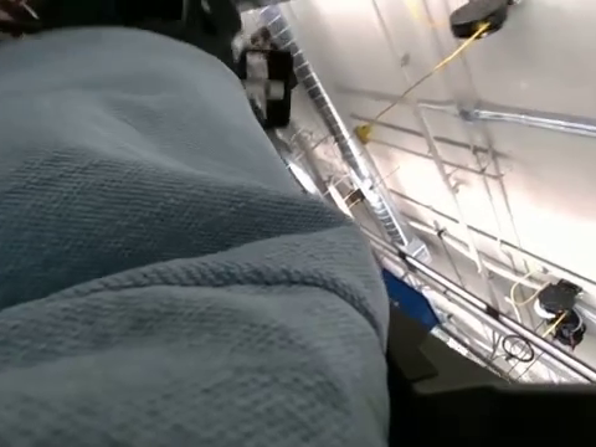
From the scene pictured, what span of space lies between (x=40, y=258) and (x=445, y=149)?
11.585 feet

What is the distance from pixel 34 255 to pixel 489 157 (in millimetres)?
3258

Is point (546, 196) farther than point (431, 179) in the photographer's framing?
No

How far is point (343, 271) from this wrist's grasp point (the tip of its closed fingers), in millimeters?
40

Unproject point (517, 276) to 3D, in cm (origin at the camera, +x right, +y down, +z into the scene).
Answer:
(203.3, 49.0, 366.4)

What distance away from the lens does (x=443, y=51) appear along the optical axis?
262.3 centimetres

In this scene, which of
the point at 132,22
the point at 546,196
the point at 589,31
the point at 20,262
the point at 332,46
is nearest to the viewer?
the point at 20,262

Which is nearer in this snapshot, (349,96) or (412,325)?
(412,325)

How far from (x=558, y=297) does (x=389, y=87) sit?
2.228 metres

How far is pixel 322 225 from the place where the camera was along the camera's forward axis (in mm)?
83

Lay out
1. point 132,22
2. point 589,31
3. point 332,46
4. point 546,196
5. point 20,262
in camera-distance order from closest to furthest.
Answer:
point 20,262
point 132,22
point 589,31
point 546,196
point 332,46

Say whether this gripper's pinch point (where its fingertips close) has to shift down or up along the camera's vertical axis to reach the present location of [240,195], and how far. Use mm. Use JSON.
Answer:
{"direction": "up", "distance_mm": 25}

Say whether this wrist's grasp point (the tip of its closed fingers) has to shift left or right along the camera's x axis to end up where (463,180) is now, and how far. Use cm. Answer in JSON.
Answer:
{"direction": "right", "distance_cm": 140.7}

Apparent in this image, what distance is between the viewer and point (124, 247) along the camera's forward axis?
0.072 m

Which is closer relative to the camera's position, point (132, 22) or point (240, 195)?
point (240, 195)

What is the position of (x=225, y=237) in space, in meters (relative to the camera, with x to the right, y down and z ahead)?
(-0.014, 0.003, 0.077)

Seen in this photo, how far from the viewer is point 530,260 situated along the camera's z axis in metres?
3.376

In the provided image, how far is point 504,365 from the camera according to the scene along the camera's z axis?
3887mm

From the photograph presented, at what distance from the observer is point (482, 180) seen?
321.1 cm

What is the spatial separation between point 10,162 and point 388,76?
3.502 m

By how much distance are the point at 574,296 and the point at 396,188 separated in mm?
1956

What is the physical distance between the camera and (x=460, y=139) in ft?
10.114

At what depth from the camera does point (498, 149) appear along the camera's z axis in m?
2.826

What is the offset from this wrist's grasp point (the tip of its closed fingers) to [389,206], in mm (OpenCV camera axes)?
(994, -203, 4293)

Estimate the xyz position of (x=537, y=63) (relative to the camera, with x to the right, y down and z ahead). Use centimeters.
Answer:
(130.3, -86.9, 215.2)

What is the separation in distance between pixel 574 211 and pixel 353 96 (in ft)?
7.063

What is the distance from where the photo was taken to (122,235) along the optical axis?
7.2cm
